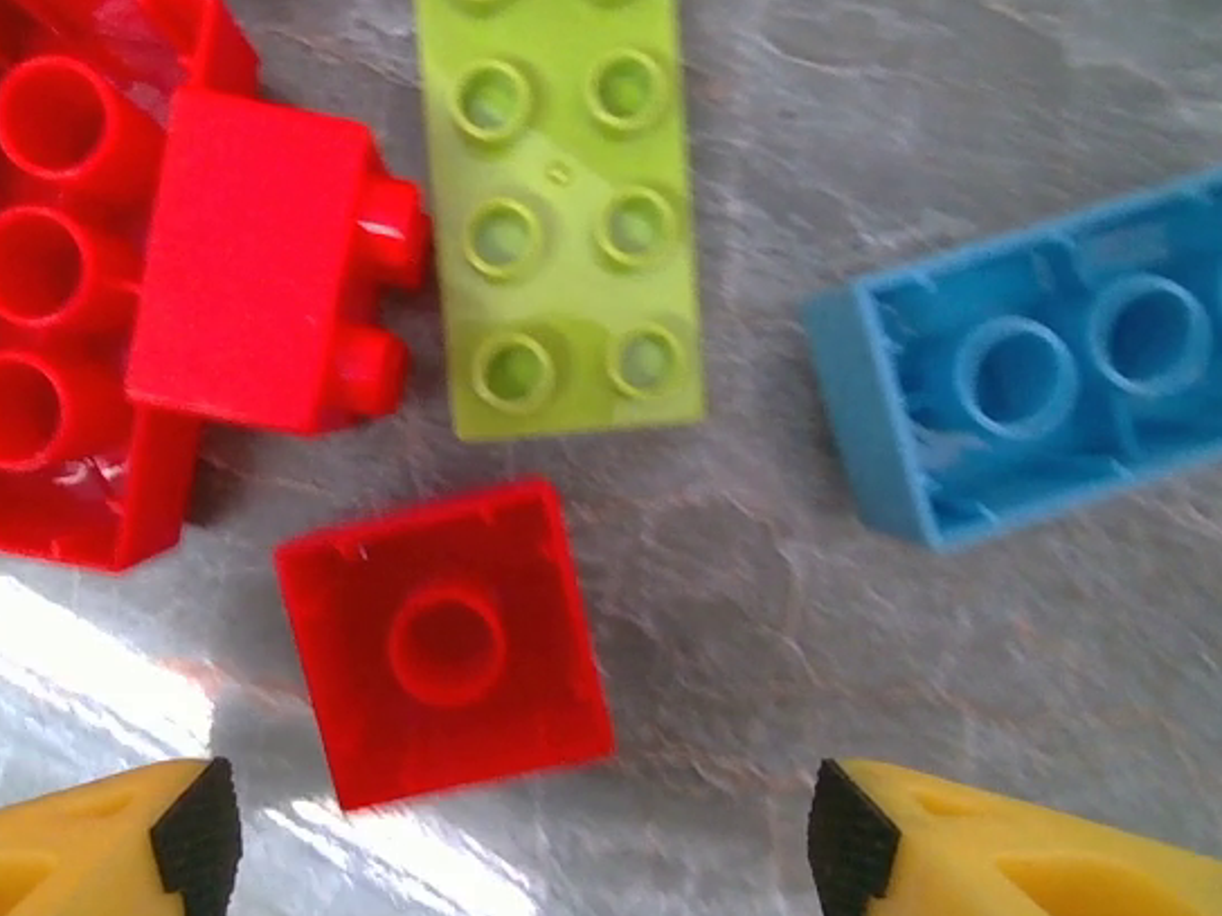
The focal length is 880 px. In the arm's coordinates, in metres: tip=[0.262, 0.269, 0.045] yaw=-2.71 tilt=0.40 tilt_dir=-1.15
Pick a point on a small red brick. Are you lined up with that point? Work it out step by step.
Small red brick: at (446, 647)
Spot straight below the gripper: (523, 780)
Error right in the image ≈ -0.009 m
Error up in the image ≈ 0.014 m
Image right, in the arm's axes = (cos(yaw), sin(yaw)) = (cos(-2.71), sin(-2.71)) = (-0.908, -0.418)
Image up, in the arm's axes = (-sin(yaw), cos(yaw)) = (0.418, -0.908)
Move = error right × image right + error up × image up = -0.009 × (-0.908, -0.418) + 0.014 × (0.418, -0.908) = (0.014, -0.009) m
New position = tip + move = (0.262, 0.269) + (0.014, -0.009) = (0.276, 0.260) m
Length of the move = √(0.014² + (-0.009)²) = 0.017 m
Lined up (within 0.02 m)? 0.017 < 0.02, so yes
